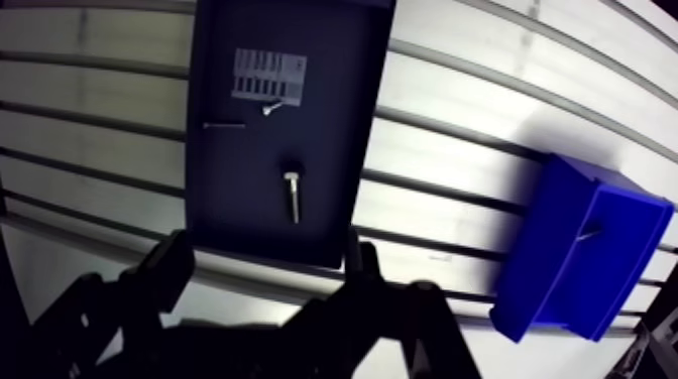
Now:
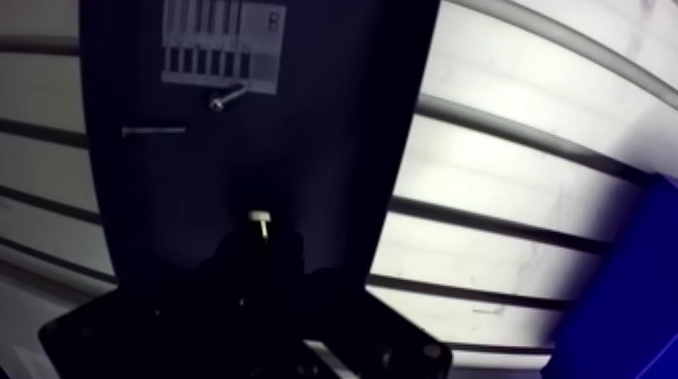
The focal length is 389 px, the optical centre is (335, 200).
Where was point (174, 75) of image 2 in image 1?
[239, 93]
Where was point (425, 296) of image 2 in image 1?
[394, 243]
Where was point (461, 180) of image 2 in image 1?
[410, 159]
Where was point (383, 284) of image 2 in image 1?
[364, 233]
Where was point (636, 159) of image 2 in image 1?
[534, 144]
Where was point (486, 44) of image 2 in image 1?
[420, 76]
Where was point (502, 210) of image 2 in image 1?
[440, 179]
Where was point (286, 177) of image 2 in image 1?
[304, 156]
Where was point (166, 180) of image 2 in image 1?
[228, 159]
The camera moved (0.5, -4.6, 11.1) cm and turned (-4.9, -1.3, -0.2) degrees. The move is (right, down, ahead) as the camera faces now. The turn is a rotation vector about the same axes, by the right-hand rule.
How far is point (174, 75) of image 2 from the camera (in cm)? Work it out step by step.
In image 1: (239, 93)
Lens distortion: too large to triangulate
Estimated depth: about 14.4 cm
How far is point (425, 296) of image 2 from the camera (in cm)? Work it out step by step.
In image 1: (394, 243)
Lens distortion: small
Without the rotation = (394, 243) rotated by (4.9, 1.3, 0.2) degrees = (403, 210)
Shift in y = 210 - 296 = -86 px
Pixels from centre = 210 - 200 = 10 px
Depth = (focal length * move down - pixels from centre * move ahead) / shift = (389 * (-4.6) - 10 * 11.1) / (-86) = (-1789.4 - 111) / (-86) = -1900.4 / (-86) = 22.1 cm
